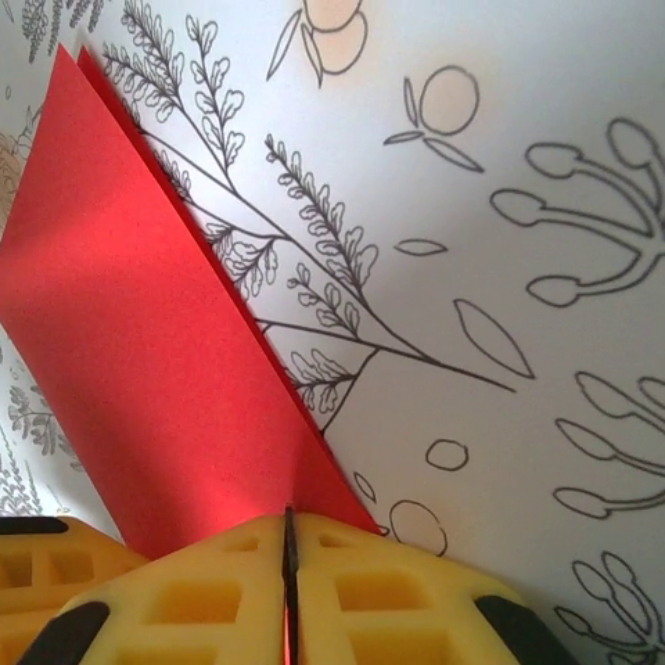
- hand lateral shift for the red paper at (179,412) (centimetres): 2.2 to the left
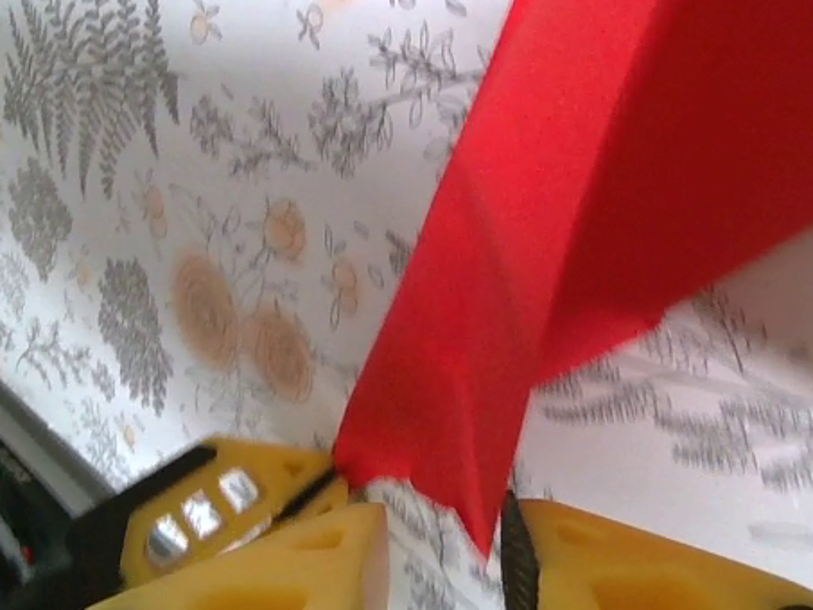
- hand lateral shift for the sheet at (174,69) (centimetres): 8.2 to the left
